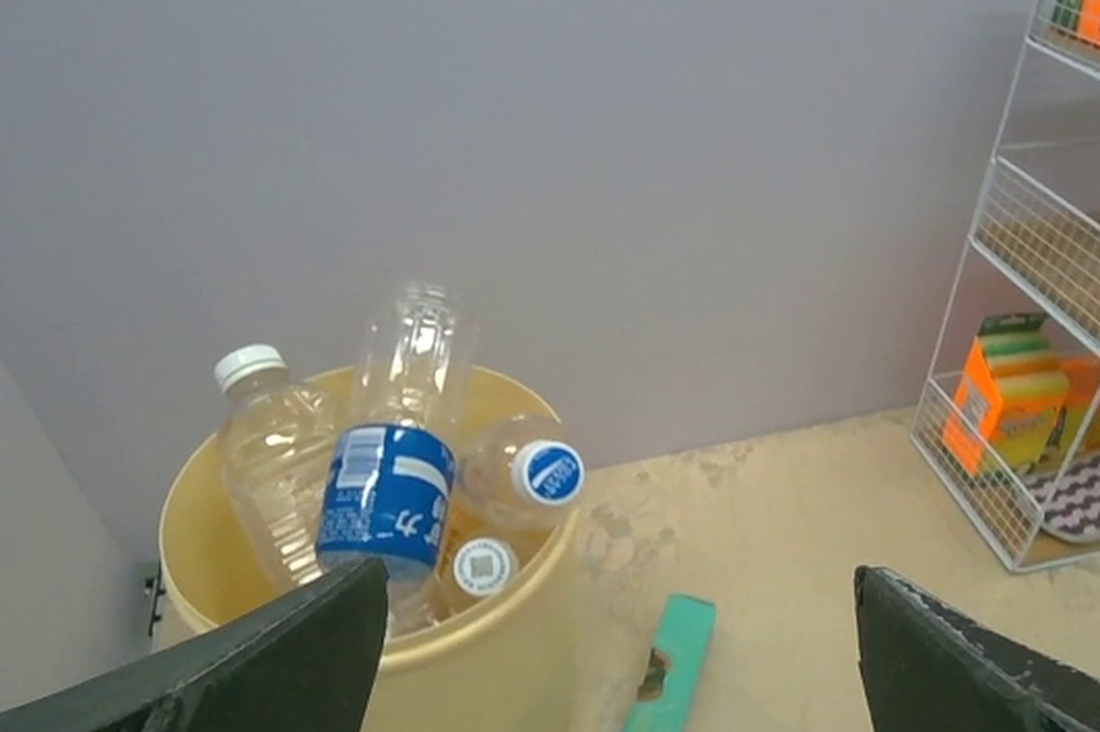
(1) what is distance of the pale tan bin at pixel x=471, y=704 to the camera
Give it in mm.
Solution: 461 mm.
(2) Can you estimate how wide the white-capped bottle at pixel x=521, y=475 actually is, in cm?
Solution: 5.8 cm.
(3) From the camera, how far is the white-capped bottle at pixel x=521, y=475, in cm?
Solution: 36.9 cm.
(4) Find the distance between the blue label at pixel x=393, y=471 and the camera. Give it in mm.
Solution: 406 mm.
